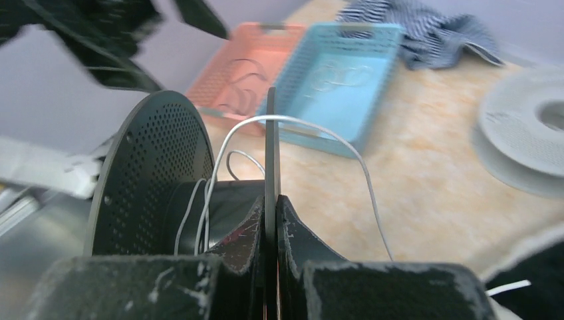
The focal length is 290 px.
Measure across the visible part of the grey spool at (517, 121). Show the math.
Physical size ≈ 18.4 cm
Opposite edges: (517, 73), (517, 188)
Size in the image = 188 - 73 = 115 px
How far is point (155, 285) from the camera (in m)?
0.03
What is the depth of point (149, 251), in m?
0.15
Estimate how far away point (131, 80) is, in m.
0.27
